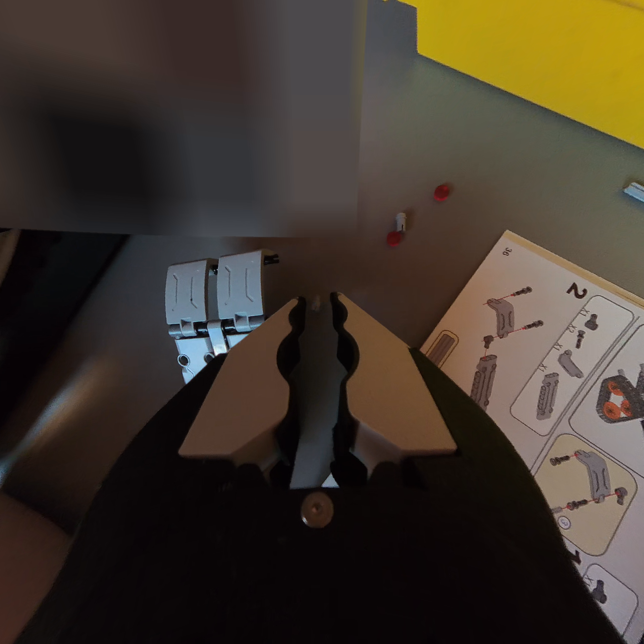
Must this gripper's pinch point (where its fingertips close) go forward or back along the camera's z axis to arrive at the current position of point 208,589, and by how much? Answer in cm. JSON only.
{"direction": "back", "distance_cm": 11.2}

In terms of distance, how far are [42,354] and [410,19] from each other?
340 millimetres

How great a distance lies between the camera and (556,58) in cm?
11.9

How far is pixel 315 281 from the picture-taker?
16.4 centimetres

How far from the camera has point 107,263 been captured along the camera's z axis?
205 millimetres

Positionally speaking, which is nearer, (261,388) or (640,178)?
(261,388)

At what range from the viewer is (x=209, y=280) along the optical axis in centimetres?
14.3

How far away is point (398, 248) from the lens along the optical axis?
15.4 cm

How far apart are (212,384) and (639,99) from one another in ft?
0.67

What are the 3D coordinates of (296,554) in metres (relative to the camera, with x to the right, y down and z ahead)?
(-0.004, 0.039, 0.045)

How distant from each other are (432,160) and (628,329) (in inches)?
5.00

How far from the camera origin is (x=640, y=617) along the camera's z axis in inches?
4.06

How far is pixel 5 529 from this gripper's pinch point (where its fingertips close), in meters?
0.26

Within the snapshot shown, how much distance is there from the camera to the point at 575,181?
136 millimetres

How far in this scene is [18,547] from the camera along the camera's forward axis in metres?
0.17

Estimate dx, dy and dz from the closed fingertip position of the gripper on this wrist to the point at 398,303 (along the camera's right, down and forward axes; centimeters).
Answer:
(4.5, 0.3, -0.2)

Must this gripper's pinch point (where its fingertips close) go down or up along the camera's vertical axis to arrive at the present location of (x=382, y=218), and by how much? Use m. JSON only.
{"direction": "up", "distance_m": 0.047}

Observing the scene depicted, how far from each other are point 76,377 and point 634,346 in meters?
0.34

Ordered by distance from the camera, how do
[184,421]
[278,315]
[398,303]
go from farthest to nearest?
[398,303] > [278,315] > [184,421]

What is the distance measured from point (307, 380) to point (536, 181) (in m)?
0.16

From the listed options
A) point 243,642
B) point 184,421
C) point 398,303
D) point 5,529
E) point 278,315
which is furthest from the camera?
point 5,529

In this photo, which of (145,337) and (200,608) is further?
(145,337)

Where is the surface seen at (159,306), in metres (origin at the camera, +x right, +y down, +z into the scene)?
(-0.115, -0.011, 0.190)

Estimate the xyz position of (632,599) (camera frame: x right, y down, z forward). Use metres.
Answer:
(0.121, 0.108, 0.105)

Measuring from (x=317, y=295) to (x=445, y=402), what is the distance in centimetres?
10.2

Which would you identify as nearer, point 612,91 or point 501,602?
point 501,602

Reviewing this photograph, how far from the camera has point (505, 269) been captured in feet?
0.46
